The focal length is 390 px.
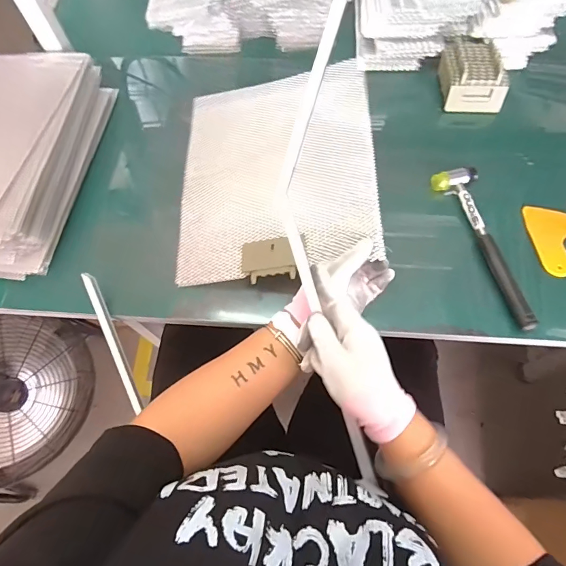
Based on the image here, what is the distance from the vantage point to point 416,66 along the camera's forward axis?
26.46 inches

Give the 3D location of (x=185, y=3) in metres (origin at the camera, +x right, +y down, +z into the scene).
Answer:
(-0.146, -0.418, 0.584)

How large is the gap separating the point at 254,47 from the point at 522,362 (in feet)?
3.59

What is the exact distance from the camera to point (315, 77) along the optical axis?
1.263ft

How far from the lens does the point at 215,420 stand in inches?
15.69

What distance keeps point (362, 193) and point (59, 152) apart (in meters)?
0.43

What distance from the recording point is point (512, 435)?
1.15 m

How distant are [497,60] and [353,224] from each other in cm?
38.4

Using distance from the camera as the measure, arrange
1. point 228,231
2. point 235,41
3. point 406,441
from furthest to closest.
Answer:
point 235,41 → point 228,231 → point 406,441

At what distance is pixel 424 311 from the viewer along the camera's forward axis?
1.23 metres

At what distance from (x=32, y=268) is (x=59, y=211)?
0.291 feet

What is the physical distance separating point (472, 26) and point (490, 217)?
457mm

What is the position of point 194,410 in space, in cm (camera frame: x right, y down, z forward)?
(-9.0, 12.9, 39.7)

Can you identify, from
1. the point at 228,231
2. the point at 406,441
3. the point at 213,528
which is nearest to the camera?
the point at 213,528

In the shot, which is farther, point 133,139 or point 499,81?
point 133,139

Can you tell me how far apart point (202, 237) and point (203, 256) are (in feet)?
0.10

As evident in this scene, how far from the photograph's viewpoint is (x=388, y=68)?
26.40 inches

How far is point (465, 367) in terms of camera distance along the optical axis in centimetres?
122.8

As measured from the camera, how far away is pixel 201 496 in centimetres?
29.1

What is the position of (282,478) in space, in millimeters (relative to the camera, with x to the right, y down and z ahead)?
(0, 168, 338)

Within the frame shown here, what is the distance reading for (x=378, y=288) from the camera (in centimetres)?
50.1

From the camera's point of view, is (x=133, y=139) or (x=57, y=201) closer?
(x=57, y=201)
